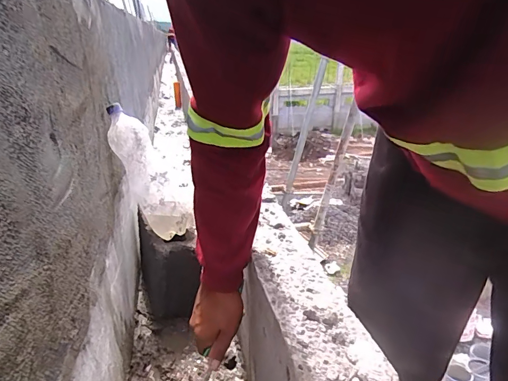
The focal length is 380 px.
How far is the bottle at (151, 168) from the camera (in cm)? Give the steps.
Endpoints: (112, 104), (182, 235)
True size ≈ 32.9 cm
Size in the image = √((182 − 112)² + (235 − 104)²) = 149 px
Depth = focal length × true size / size in the image = 380 × 32.9 / 149 = 83.9 cm
